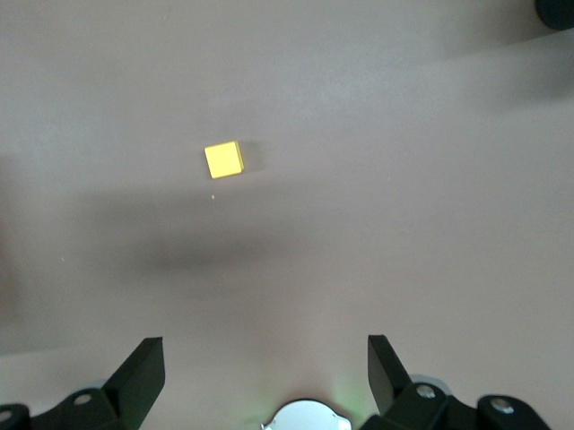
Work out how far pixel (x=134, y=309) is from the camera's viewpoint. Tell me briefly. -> The camera is 68.2 cm from pixel (x=134, y=309).
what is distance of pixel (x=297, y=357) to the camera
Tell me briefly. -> I'd estimate 70.4 cm.
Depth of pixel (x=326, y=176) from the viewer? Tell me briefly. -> Maybe 61.3 cm.
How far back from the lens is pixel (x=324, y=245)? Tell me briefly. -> Estimated at 64.4 cm.
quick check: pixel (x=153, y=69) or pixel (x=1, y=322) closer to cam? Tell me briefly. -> Pixel (x=153, y=69) is in front.
